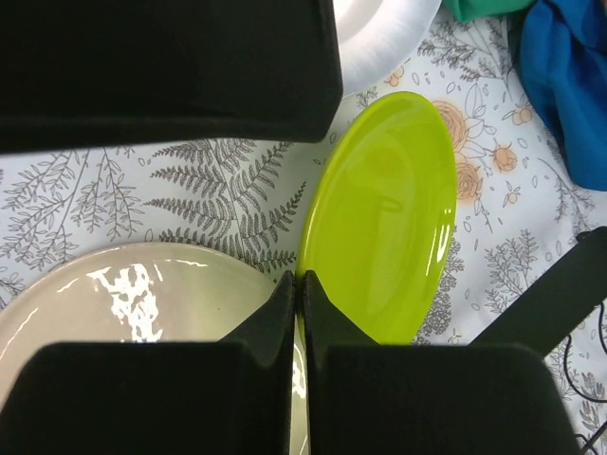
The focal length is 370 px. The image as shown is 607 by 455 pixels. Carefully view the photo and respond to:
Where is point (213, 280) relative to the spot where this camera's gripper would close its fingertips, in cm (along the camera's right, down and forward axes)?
(-5.3, 1.0, 7.7)

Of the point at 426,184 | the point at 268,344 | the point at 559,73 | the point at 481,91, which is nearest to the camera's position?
the point at 268,344

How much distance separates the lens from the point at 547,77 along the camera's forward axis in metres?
0.249

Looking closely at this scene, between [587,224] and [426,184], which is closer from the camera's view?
[426,184]

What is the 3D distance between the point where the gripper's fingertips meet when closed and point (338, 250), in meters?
0.026

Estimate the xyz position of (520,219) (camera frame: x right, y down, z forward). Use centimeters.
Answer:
(16.3, -0.9, 27.9)

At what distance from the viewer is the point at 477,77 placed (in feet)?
0.889

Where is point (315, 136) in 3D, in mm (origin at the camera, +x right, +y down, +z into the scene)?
(2, -19, 74)

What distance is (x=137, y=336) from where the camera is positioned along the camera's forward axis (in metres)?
0.225

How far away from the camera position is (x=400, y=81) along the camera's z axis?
10.23 inches

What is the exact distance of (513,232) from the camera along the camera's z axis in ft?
0.911

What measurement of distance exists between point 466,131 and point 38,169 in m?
0.282

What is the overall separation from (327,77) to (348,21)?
0.195 metres

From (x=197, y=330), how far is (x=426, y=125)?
177mm

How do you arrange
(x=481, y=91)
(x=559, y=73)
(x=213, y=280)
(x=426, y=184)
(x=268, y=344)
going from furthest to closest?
(x=481, y=91) → (x=559, y=73) → (x=213, y=280) → (x=426, y=184) → (x=268, y=344)

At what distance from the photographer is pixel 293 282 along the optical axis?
5.05 inches

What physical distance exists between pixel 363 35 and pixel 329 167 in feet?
0.423

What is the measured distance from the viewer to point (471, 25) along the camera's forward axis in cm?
27.0

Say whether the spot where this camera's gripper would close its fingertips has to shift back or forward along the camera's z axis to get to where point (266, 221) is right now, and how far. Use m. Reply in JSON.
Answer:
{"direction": "forward", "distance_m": 0.094}

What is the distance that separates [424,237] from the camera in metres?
0.222

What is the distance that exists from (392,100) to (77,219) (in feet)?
0.627

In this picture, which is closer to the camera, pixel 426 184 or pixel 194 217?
pixel 426 184

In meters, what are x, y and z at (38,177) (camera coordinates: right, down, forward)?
(-0.157, -0.032, 0.217)

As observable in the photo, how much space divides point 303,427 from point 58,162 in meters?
0.227

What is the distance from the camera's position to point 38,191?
0.714ft

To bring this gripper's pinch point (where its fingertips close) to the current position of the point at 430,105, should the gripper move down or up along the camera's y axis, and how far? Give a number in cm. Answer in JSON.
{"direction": "up", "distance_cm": 7.9}

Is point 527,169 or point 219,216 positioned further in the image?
point 527,169
